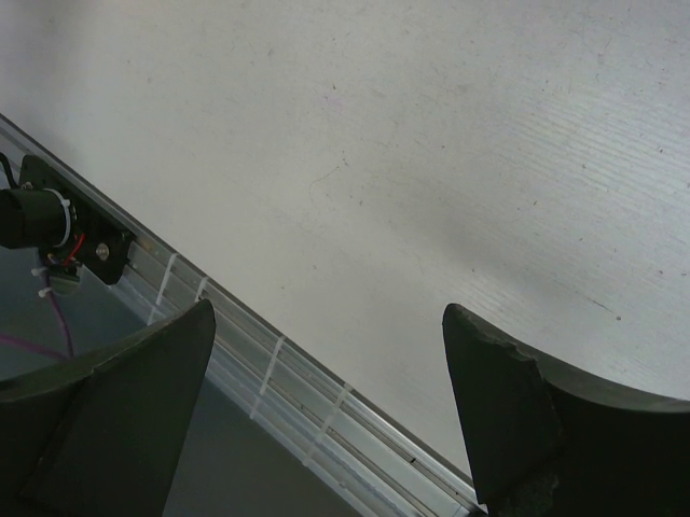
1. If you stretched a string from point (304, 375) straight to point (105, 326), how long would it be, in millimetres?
About 276 mm.
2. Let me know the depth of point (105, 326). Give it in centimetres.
I'd say 49.0 cm.
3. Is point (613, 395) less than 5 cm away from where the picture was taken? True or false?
False.
